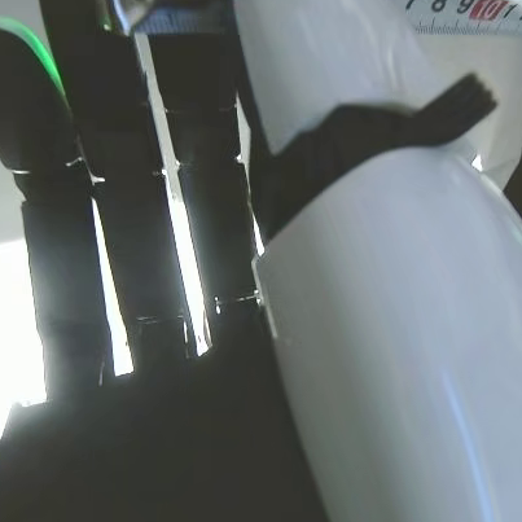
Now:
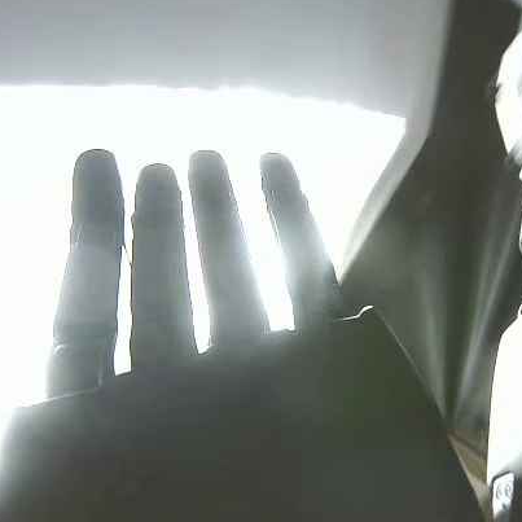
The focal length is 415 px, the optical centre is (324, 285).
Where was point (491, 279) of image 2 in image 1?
out of view
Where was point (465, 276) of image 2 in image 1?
out of view
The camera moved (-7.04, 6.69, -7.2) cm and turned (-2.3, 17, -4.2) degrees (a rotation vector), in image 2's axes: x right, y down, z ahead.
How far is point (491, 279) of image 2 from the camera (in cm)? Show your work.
In image 1: out of view, so can't triangulate
Estimated depth ≈ 86.3 cm
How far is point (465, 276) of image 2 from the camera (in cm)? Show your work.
In image 1: out of view, so can't triangulate
Estimated depth ≈ 86.3 cm
